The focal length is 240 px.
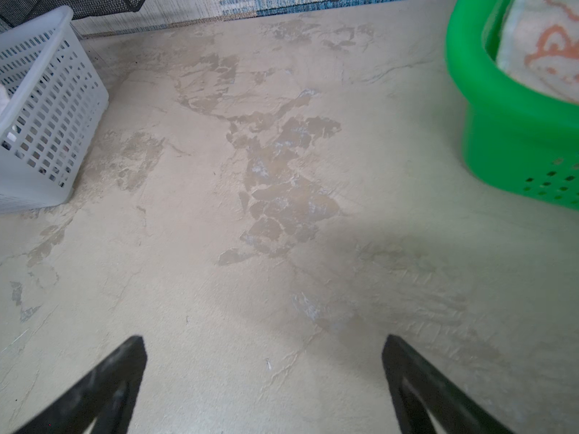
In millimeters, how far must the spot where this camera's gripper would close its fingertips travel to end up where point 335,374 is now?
99

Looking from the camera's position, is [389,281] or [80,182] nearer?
[389,281]

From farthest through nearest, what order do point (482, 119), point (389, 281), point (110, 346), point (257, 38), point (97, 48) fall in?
point (97, 48) > point (257, 38) > point (110, 346) > point (389, 281) > point (482, 119)

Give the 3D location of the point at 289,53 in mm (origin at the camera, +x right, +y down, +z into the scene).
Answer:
(-1, -195, 310)

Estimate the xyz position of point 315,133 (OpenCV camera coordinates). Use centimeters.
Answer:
(2.5, -7.9, 25.1)

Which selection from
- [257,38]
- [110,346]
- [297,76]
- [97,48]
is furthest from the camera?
[97,48]

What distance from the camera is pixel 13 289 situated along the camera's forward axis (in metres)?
0.260

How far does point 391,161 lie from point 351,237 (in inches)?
2.94

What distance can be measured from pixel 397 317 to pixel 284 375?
86 millimetres

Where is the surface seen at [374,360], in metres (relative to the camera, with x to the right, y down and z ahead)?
(0.055, 0.088, 0.169)

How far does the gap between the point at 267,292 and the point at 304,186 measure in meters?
0.095

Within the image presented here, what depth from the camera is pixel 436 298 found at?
0.176m

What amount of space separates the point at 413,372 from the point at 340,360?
0.329ft

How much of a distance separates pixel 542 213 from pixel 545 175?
45 mm

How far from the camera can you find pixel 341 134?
0.244 metres

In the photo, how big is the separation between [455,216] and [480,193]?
0.084 ft

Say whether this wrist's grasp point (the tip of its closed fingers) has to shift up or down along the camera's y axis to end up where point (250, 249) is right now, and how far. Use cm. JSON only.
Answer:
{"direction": "up", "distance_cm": 2.2}

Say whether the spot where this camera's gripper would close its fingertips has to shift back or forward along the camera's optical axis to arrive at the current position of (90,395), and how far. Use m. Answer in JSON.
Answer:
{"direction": "back", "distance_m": 0.033}

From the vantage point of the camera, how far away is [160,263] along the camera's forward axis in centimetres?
23.0

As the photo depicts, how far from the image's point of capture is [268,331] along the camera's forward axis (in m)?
0.188

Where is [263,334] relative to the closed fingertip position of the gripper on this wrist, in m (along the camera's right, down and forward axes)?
(-0.009, 0.035, 0.093)

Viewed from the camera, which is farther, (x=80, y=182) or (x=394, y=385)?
(x=80, y=182)

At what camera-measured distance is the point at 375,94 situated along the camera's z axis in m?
0.254

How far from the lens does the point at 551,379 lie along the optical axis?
15.1cm

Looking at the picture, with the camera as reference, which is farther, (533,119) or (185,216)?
(185,216)

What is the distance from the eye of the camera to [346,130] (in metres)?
0.245

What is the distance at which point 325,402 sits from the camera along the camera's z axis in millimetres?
164
